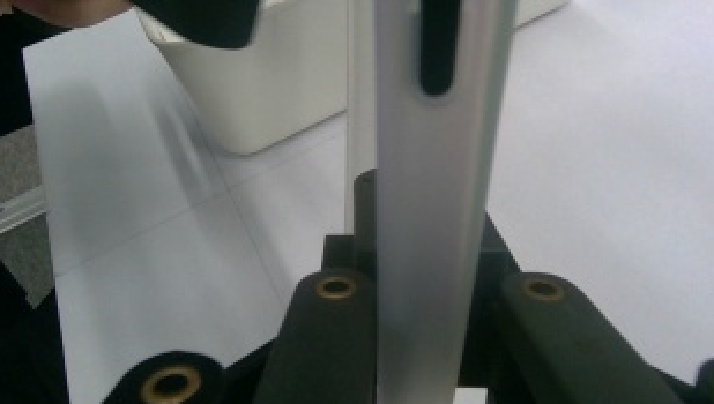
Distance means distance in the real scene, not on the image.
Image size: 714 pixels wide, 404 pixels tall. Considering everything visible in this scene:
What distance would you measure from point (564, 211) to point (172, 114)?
0.856ft

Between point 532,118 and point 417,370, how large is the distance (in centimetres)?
24.4

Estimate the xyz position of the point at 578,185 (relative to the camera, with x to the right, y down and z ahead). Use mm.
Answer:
(116, -9, 261)

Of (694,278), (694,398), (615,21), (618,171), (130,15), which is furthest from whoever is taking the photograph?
(130,15)

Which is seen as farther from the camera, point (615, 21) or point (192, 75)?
point (615, 21)

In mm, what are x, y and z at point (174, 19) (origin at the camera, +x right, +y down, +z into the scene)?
(-55, -55, 148)

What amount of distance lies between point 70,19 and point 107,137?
0.188 m

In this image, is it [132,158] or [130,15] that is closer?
[132,158]

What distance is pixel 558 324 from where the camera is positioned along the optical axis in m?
0.070

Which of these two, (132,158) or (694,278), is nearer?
(694,278)

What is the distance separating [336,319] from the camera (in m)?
0.070

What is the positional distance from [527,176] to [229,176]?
173 mm

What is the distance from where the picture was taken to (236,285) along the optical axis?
0.860 feet

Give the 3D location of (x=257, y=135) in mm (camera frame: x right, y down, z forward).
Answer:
(-58, -40, 295)

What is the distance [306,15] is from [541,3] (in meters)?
0.173

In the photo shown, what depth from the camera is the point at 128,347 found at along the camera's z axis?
252 millimetres

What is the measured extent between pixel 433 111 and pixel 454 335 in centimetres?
3.6

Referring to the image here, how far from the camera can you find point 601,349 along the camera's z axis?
0.065 metres

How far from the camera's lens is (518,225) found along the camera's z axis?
0.833 ft

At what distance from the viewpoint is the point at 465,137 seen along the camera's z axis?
0.062 m

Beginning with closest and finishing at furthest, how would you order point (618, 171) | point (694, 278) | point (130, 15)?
point (694, 278) → point (618, 171) → point (130, 15)

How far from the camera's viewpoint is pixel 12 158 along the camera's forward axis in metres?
1.427

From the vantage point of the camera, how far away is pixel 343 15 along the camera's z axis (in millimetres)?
258
